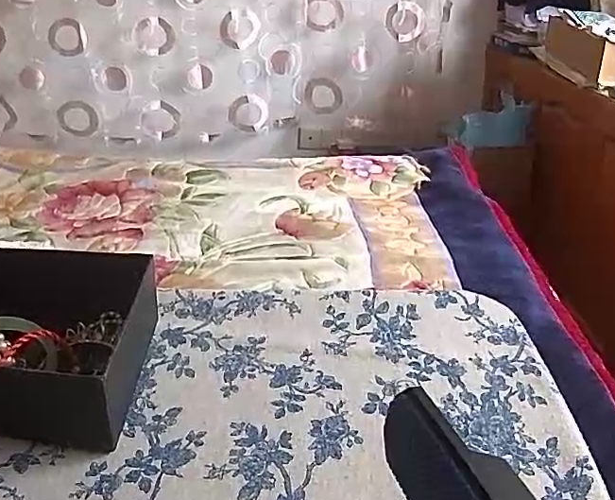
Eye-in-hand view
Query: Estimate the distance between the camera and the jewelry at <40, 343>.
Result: 0.323m, roughly.
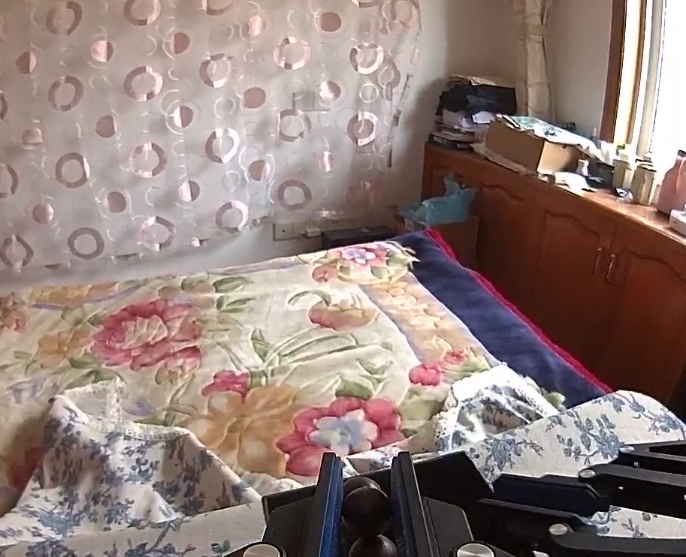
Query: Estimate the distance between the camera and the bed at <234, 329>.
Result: 1.031m, roughly.
